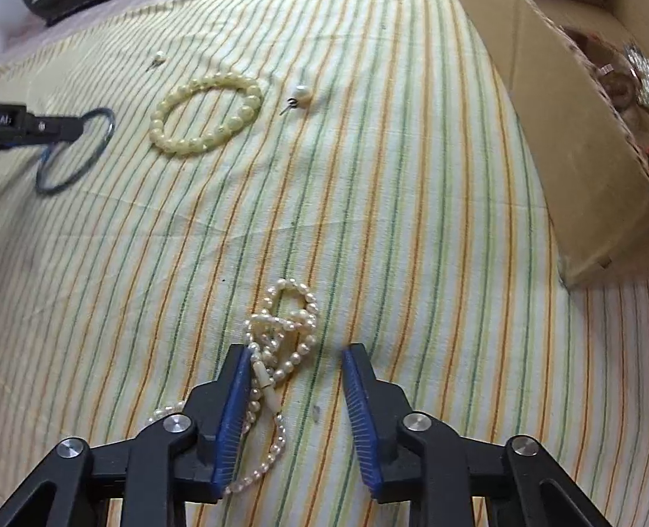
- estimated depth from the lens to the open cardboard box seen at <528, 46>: 0.110 m
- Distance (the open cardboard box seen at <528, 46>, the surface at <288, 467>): 0.181 m
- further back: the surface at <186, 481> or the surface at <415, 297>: the surface at <415, 297>
